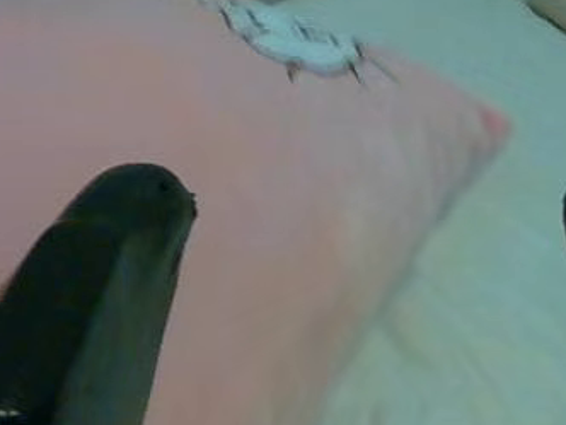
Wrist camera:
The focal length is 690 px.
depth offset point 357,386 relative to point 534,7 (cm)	-67.2
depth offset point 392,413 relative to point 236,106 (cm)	12.0
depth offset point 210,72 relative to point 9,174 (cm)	6.7
